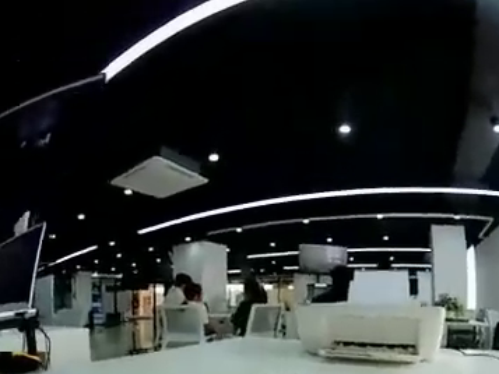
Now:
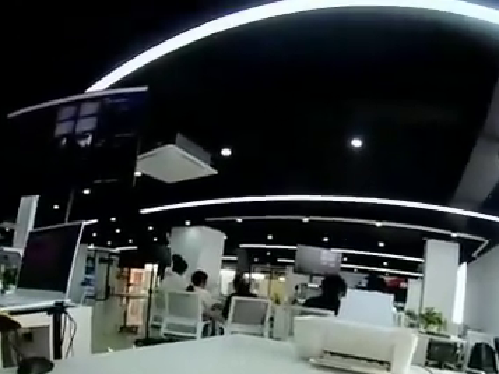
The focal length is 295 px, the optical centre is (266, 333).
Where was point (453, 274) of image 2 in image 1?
[462, 258]
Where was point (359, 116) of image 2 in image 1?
[344, 103]
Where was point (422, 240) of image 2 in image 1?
[426, 227]
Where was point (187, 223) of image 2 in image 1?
[188, 240]
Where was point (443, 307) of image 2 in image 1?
[457, 292]
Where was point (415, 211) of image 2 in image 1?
[415, 197]
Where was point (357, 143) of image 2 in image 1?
[345, 129]
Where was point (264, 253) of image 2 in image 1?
[270, 262]
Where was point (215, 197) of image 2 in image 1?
[211, 208]
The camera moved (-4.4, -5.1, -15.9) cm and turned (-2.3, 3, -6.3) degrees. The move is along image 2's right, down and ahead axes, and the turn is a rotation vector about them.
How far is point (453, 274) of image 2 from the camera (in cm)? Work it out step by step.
In image 1: (462, 258)
Lens distortion: too large to triangulate
Depth ≈ 483.0 cm
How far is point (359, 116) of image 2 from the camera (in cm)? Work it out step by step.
In image 1: (344, 103)
Lens distortion: too large to triangulate
Depth ≈ 222.8 cm
